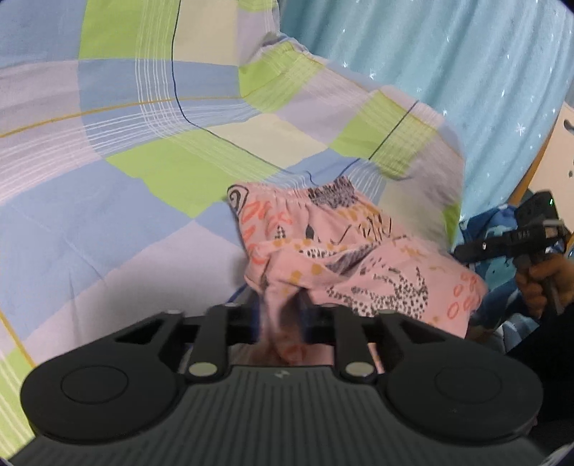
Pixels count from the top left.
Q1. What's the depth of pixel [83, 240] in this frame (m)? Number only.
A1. 0.166

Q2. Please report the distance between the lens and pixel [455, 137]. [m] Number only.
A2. 0.475

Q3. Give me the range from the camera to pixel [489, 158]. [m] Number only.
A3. 0.588

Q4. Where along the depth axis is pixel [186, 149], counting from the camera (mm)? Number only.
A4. 328

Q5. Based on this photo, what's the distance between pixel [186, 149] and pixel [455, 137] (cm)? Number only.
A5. 53.8

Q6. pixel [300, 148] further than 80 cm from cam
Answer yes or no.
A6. No

